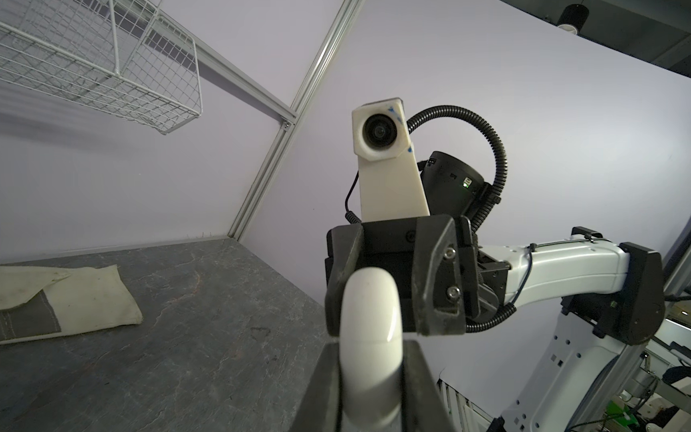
Question: Estimate the camera's range to point <87, 375>. Give it in inches. Round it. Reply in plain English.
Answer: Maybe 13 inches.

Question: Could you figure out which of point <438, 410> and point <176, 282> is farther away? Reply in plain English.
Answer: That's point <176, 282>.

Question: distance from point <304, 25> to point <87, 375> in inches? Round it. Reply in plain English.
Answer: My estimate is 29 inches.

Question: What depth does the camera see point <600, 75> at in inches? Round it. Reply in plain English.
Answer: 24 inches from the camera.

Question: ok so point <304, 25> and point <126, 135>, which one is further away from the camera in this shot
Reply in plain English.
Answer: Point <304, 25> sits farther back.

Question: If I'm looking through this camera, how far away is point <134, 202> in inches? Round it. Reply in plain English.
Answer: Looks like 22 inches.

Question: From point <600, 75>, how far is point <134, 202> in inches? Round it. Reply in plain English.
Answer: roughly 43 inches

